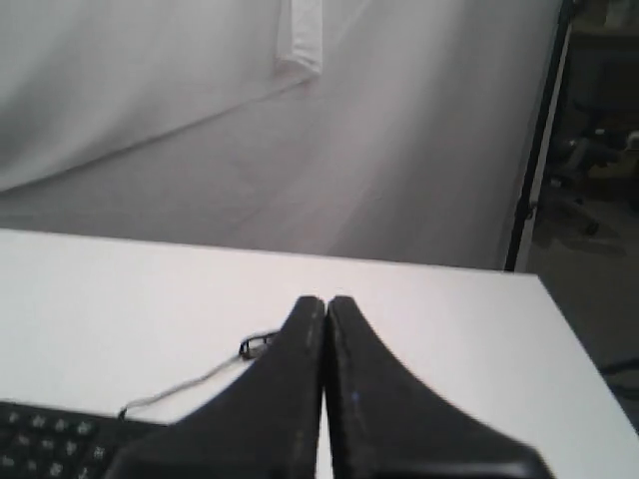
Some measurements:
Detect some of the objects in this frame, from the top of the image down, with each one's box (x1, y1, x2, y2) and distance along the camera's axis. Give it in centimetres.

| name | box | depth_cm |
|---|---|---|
| gray fabric curtain | [0, 0, 559, 268] | 111.1 |
| gray cable | [118, 354, 243, 419] | 46.7 |
| black keyboard | [0, 402, 164, 479] | 39.3 |

